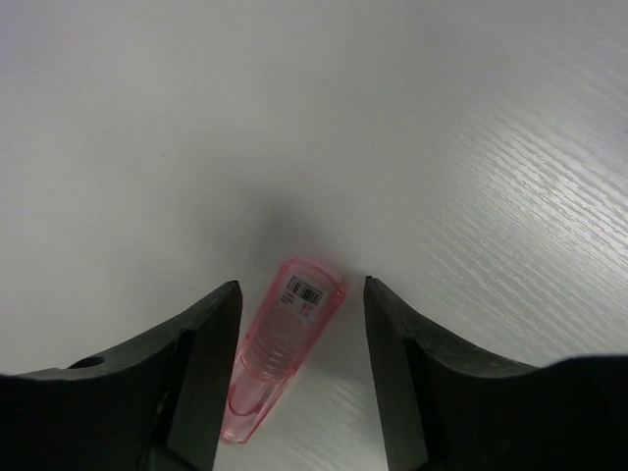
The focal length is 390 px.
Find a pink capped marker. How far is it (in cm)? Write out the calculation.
Location: (286, 344)
Edge pixels: (244, 337), (299, 366)
Size in pixels = sqrt((299 - 244)^2 + (366 - 337)^2) = 62 px
Physical size: about 2.4 cm
Distance from the camera = focal length * physical size / size in pixels = 390 * 2.4 / 62 = 15.1 cm
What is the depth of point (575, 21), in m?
0.125
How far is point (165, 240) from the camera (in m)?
0.164
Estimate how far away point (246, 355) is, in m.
0.148
